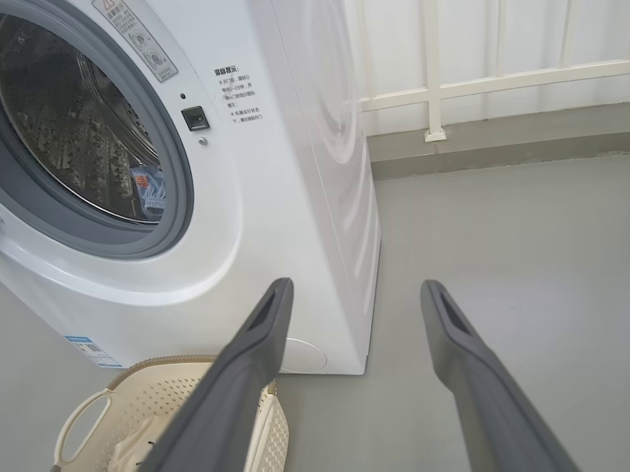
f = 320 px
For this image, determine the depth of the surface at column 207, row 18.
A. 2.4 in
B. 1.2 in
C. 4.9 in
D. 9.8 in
D
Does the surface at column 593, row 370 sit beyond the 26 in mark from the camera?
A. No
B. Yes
A
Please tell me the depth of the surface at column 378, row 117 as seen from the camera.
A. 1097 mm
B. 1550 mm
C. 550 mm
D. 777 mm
A
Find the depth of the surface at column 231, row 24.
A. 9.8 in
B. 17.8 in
A
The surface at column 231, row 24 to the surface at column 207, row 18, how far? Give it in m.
0.019 m.
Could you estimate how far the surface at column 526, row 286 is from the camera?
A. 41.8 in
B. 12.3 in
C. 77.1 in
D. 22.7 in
D
